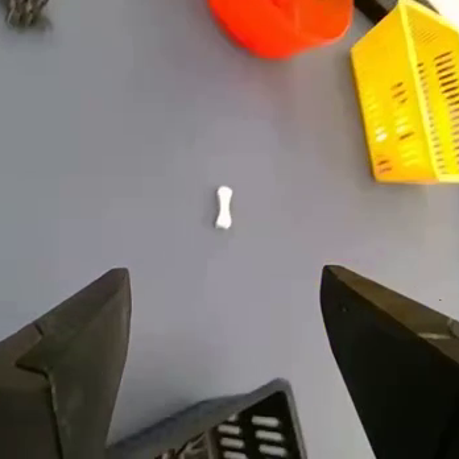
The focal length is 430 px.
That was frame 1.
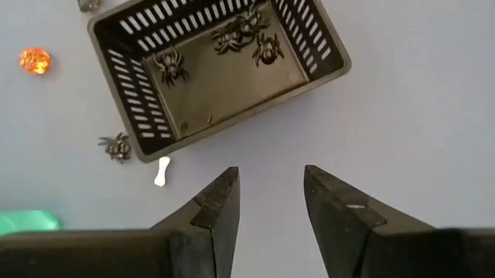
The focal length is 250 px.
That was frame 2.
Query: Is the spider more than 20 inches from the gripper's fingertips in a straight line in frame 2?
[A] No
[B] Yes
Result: A
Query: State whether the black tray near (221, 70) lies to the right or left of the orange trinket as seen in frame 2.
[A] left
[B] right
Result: B
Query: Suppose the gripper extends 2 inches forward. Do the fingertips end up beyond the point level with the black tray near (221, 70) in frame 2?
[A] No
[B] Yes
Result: A
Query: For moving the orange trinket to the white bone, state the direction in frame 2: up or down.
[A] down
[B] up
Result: A
